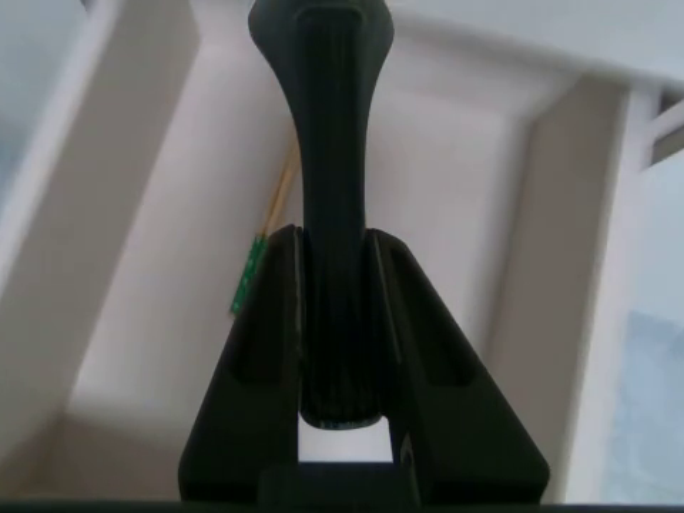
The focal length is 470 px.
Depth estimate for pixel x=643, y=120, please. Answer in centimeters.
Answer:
About 28.4 cm
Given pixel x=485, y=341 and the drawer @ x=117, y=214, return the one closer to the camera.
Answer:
The drawer @ x=117, y=214
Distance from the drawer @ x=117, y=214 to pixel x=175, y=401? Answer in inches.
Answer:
About 6.5 in
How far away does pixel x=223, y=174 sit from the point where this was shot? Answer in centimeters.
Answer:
About 41.9 cm
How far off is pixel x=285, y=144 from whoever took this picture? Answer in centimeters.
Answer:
About 42.4 cm
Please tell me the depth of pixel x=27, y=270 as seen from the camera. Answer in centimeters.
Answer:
About 26.5 cm
